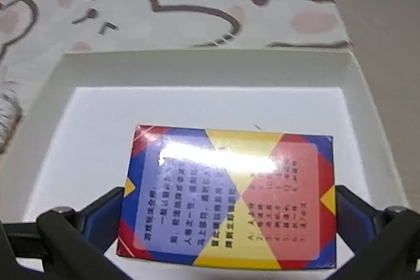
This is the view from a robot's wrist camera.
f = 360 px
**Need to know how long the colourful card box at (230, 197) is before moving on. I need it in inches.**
Roughly 3.0 in.

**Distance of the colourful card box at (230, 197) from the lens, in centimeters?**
Estimated at 12.4 cm.

